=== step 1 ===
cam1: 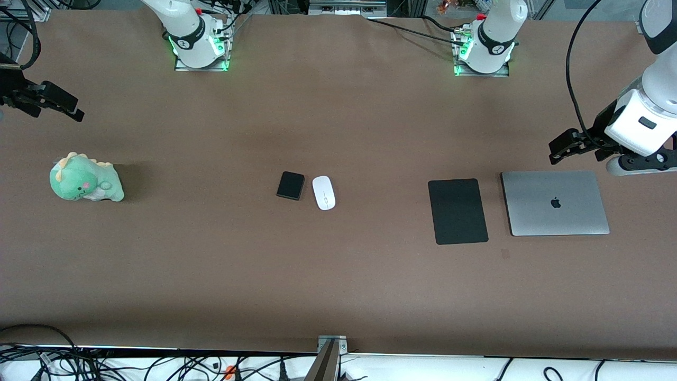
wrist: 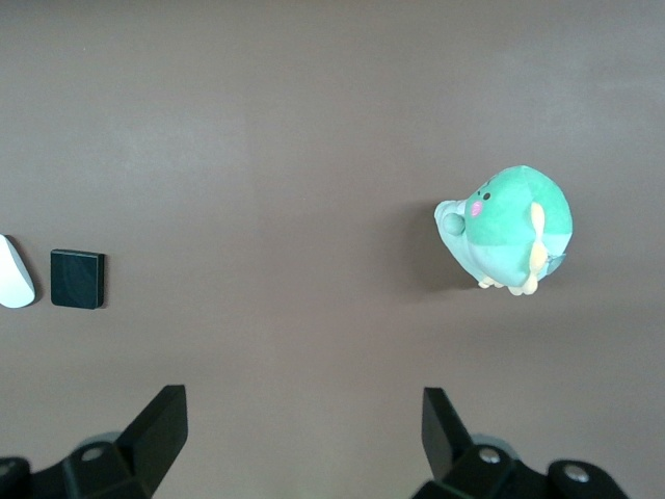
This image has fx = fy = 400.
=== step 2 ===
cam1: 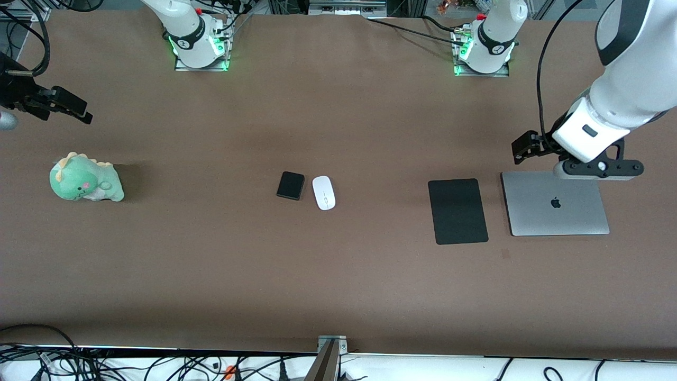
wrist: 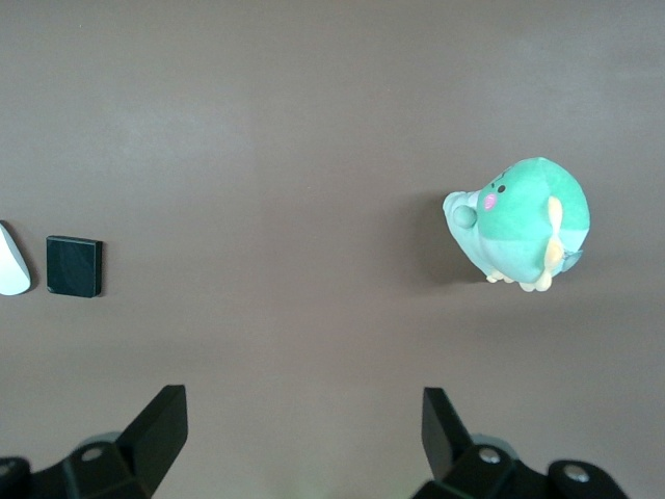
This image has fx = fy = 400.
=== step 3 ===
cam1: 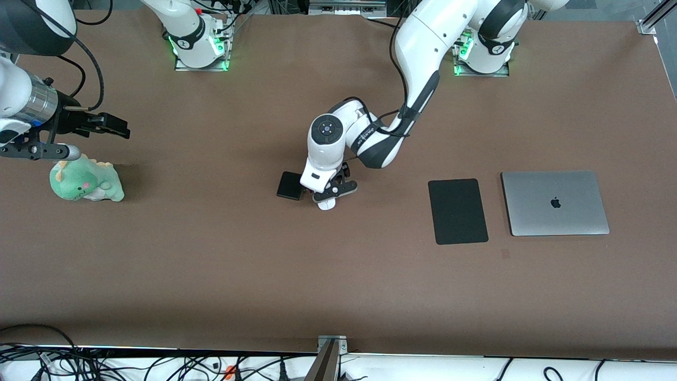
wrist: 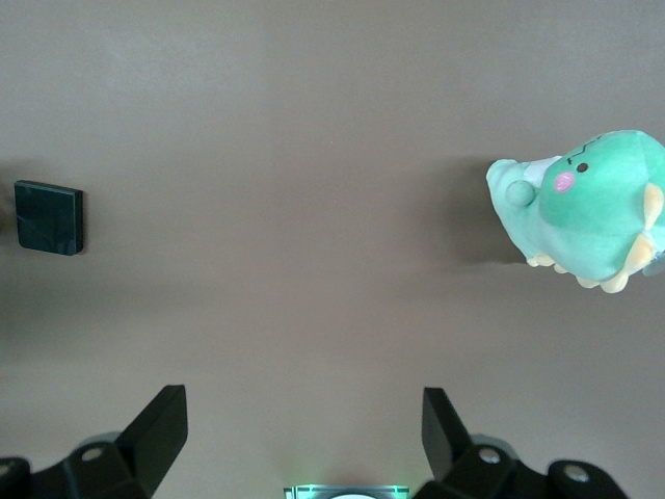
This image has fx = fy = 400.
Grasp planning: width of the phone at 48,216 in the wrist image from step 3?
About 8.0 centimeters
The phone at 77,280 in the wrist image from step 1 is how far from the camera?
About 59.4 centimeters
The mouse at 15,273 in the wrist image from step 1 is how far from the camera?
About 60.0 centimeters
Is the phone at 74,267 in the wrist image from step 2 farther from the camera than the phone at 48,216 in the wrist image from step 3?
Yes
